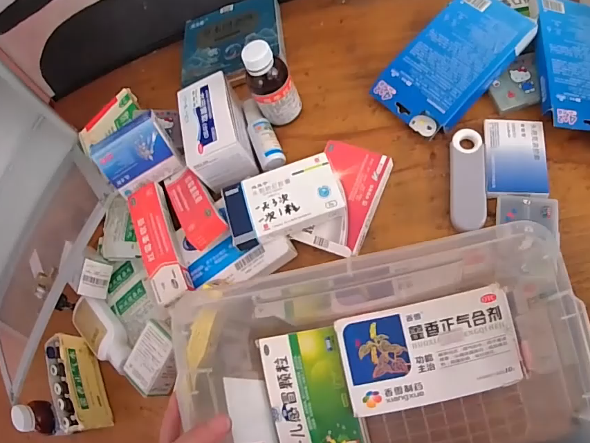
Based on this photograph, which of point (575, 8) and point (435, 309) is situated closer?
point (435, 309)

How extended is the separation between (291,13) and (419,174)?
322 mm

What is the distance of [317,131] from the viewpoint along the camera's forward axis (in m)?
0.492

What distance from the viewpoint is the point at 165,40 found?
60.4cm

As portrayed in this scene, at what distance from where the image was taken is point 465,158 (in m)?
0.410

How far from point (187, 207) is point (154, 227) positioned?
0.156ft

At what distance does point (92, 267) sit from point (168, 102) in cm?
25.3

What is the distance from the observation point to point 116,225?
49.0cm

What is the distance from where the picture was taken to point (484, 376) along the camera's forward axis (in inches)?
12.15

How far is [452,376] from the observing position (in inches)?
12.56

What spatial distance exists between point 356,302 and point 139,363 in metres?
0.245

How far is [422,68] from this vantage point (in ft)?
1.442

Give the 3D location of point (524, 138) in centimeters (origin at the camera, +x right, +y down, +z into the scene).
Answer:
(23.8, -8.9, 39.4)

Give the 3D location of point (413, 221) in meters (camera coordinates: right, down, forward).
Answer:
(0.119, 0.000, 0.417)

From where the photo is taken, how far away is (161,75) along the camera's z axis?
60.1 centimetres

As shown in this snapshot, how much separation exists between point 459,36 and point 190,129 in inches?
12.51

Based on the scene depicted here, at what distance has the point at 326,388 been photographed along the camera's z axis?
354 millimetres

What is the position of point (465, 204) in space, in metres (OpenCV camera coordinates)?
(0.168, -0.017, 0.396)

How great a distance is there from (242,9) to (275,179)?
0.948ft
